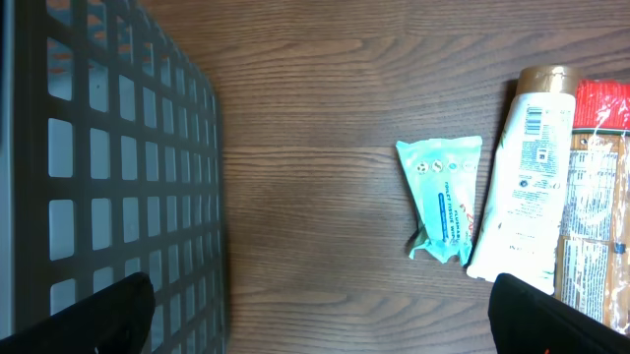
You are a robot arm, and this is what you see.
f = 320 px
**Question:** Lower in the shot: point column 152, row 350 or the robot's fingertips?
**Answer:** point column 152, row 350

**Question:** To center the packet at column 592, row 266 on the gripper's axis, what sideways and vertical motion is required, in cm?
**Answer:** right: 25.1 cm, down: 12.7 cm

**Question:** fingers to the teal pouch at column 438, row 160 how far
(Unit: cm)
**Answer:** 25.6 cm

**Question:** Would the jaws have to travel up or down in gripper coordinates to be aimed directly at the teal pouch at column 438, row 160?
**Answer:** down

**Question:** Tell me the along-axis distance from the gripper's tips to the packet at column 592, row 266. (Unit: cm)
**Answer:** 15.2 cm

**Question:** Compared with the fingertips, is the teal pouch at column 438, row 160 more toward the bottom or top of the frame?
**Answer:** top

